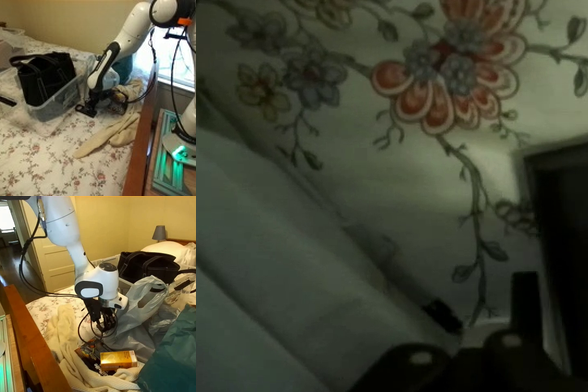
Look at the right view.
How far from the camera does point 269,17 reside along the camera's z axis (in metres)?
0.13

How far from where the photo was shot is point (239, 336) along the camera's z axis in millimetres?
112

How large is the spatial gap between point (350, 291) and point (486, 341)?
0.099 feet

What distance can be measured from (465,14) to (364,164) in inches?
1.65

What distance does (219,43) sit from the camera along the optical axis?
13.8 centimetres

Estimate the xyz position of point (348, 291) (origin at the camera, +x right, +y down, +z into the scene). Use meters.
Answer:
(-0.009, 0.020, 0.128)

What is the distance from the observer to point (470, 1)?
13.4 cm

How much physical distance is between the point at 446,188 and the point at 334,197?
0.03 meters

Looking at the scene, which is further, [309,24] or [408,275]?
[408,275]

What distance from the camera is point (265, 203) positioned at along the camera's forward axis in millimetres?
129

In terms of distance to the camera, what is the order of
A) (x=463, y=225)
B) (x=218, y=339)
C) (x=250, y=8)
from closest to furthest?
(x=218, y=339), (x=250, y=8), (x=463, y=225)

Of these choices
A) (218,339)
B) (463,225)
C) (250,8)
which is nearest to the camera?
(218,339)

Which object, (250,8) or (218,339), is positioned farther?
(250,8)

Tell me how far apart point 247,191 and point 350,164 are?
0.03 meters

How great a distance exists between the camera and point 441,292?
16.0 centimetres

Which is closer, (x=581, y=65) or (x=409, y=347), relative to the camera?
(x=409, y=347)

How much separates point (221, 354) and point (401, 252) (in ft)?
0.18

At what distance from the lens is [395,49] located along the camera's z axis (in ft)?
0.45

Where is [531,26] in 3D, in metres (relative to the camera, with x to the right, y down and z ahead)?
(0.032, -0.039, 0.135)

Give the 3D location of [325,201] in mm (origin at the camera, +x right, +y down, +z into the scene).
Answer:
(-15, 2, 151)

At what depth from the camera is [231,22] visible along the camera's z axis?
0.13 metres

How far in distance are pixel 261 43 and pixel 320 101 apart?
0.054 ft

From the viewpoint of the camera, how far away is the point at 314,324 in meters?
0.12
